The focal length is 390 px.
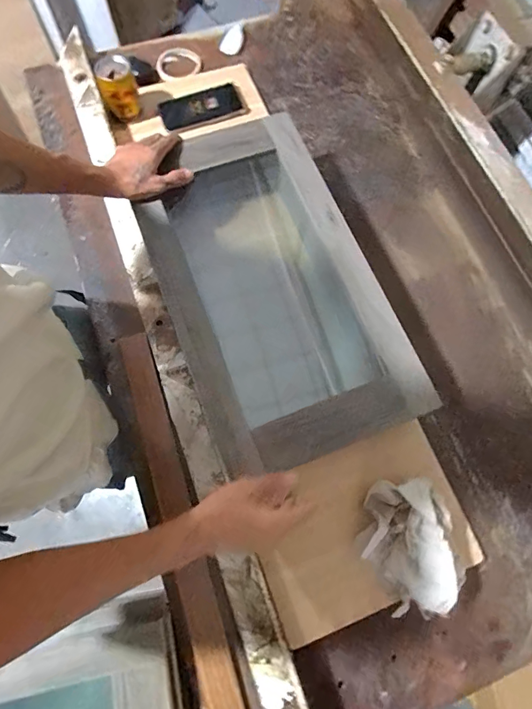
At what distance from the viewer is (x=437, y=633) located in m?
0.552

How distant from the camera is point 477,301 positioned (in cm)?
70.3

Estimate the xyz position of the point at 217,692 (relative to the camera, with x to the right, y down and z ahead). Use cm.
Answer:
(-6.4, 43.9, 51.2)

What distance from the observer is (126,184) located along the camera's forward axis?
1.863 feet

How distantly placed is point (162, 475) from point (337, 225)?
460 millimetres

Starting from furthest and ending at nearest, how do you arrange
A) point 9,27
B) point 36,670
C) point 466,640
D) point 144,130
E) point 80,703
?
point 9,27 → point 144,130 → point 80,703 → point 466,640 → point 36,670

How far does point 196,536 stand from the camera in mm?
401

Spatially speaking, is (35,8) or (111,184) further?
(35,8)

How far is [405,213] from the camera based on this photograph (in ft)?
2.507

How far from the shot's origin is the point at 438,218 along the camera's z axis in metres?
0.760

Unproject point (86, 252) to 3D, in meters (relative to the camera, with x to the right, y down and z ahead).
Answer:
(-0.324, -0.185, 0.711)

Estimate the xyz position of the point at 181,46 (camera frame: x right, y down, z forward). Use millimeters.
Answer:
(-186, -676, 864)

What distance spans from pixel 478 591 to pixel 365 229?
2.028 ft

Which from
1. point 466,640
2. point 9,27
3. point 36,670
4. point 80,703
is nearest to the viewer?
point 36,670

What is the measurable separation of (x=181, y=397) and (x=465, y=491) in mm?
464

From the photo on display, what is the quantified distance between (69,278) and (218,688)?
659 mm

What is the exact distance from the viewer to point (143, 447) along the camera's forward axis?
0.601 meters

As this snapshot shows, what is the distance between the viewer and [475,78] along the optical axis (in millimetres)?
875

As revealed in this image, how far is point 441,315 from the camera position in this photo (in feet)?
2.305

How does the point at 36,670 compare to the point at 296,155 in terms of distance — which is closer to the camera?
the point at 36,670

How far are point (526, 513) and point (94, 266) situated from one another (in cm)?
81.6

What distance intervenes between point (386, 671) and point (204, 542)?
0.357 meters
